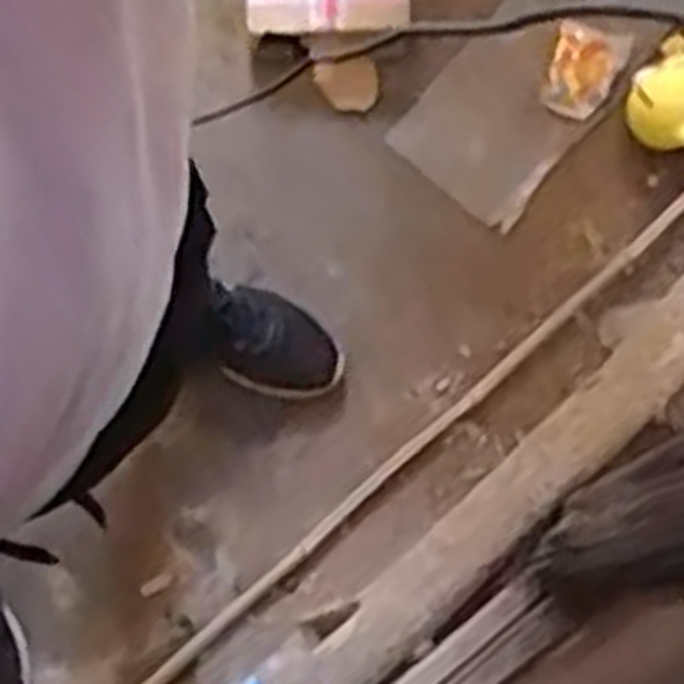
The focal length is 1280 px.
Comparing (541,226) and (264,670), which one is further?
(541,226)

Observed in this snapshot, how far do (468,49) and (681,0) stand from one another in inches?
12.83

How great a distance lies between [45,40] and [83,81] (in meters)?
0.027

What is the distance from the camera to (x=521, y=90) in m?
1.760

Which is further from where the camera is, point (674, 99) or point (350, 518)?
point (674, 99)

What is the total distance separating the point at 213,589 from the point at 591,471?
0.474 metres

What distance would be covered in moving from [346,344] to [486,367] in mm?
185

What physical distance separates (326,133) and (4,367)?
4.421 feet

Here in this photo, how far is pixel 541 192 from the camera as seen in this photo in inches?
68.49

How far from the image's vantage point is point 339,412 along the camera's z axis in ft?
5.311

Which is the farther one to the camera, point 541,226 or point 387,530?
point 541,226

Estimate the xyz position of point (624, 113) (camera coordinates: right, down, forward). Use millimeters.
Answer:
(379, -306, 1763)

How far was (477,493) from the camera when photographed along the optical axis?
1.515 metres

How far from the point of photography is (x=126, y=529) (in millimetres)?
1571

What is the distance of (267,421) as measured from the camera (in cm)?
161.2

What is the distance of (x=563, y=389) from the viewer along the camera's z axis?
167.0cm

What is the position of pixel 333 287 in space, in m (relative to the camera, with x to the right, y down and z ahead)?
(-0.011, -0.070, 1.673)

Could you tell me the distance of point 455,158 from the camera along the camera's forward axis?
1.740 metres

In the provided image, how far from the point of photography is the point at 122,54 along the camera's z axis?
1.245 feet

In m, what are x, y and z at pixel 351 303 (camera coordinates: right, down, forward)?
(0.012, -0.049, 1.671)

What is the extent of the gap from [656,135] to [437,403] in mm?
475
